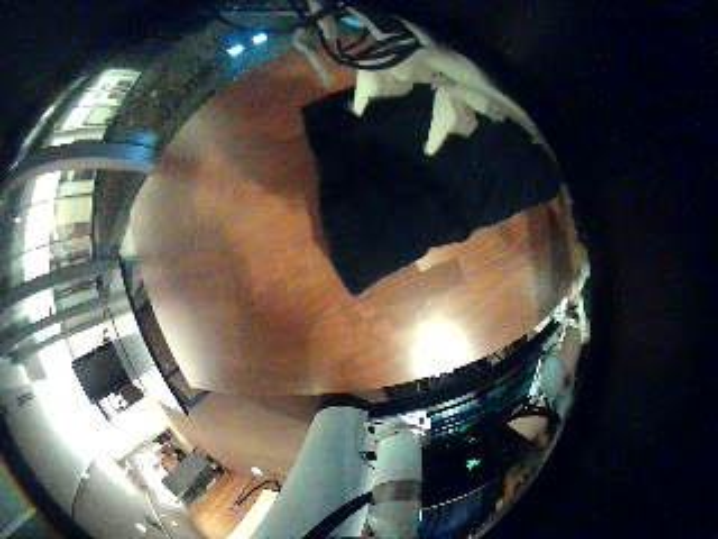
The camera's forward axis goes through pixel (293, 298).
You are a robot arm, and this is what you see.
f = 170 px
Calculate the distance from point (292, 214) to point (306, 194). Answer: Straight line: 0.029m.
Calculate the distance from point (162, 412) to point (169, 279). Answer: Straight line: 6.699m.
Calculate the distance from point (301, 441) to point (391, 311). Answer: Straight line: 1.988m.
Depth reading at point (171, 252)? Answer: About 0.301m from the camera.
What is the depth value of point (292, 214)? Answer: That's 0.190m.
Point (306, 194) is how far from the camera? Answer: 0.178m, roughly.
